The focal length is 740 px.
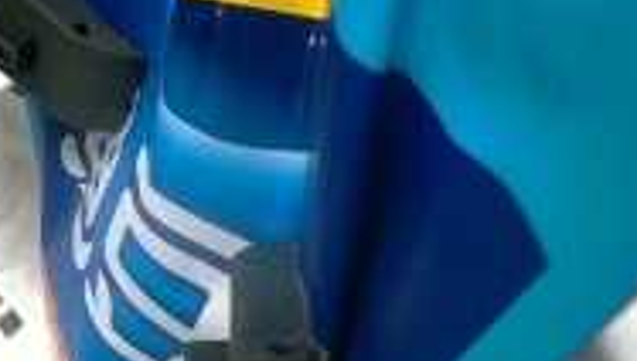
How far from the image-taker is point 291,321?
0.270 feet

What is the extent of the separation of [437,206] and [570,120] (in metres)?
0.015

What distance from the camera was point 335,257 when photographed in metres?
0.077

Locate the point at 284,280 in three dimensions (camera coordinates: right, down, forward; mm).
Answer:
(-4, 13, 92)

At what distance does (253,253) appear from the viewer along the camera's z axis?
0.102 metres

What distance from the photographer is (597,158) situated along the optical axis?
0.151 ft

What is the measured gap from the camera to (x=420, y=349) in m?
0.062

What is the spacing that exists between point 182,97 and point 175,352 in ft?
0.178

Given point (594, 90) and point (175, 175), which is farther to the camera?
point (175, 175)

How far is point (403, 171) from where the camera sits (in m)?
0.065

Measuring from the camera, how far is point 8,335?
0.850 ft

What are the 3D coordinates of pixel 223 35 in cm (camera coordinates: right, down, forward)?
(-1.6, -2.4, 12.6)

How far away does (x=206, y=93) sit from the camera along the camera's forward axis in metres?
0.129

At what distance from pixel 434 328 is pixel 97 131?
0.103 metres

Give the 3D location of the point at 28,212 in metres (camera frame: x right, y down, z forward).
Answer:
(-0.110, 0.012, 0.271)

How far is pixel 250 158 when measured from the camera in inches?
4.52

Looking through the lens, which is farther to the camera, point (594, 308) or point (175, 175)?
point (175, 175)

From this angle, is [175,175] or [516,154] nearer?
[516,154]

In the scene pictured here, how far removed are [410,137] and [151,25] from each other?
9.1 centimetres
